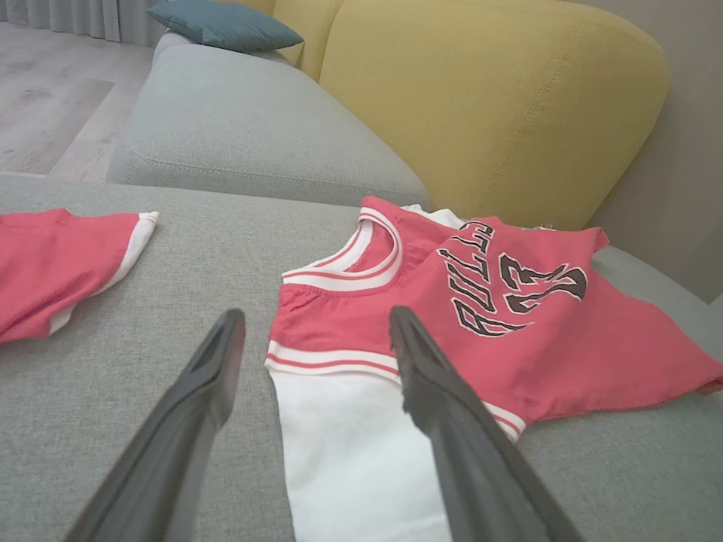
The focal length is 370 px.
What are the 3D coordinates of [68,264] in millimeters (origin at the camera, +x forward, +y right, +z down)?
(197, -173, -4)

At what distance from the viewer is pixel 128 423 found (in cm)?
15.9

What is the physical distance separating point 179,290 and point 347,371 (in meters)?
0.125

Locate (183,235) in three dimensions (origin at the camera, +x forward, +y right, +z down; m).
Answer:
(0.291, -0.147, -0.030)

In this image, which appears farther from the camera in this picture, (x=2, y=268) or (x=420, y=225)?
(x=420, y=225)

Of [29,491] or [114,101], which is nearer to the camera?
[29,491]

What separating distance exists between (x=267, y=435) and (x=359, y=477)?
49 millimetres

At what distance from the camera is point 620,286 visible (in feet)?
1.575

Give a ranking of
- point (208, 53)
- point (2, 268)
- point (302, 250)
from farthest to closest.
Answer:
1. point (208, 53)
2. point (302, 250)
3. point (2, 268)

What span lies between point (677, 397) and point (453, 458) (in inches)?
13.38

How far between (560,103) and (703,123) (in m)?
0.281

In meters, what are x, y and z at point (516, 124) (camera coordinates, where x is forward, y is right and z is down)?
(0.634, 0.247, -0.236)

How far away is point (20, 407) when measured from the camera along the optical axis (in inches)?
5.76

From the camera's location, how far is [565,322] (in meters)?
0.307

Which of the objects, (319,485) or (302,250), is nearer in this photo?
(319,485)

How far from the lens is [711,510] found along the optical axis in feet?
0.794

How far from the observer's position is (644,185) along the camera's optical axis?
0.751m

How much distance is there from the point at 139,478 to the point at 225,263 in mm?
236

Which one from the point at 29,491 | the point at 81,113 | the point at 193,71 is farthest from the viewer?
the point at 81,113

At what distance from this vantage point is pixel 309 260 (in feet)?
1.019

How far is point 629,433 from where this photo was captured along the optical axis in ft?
0.871

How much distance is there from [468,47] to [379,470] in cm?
78.0

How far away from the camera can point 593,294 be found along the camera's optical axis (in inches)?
15.64
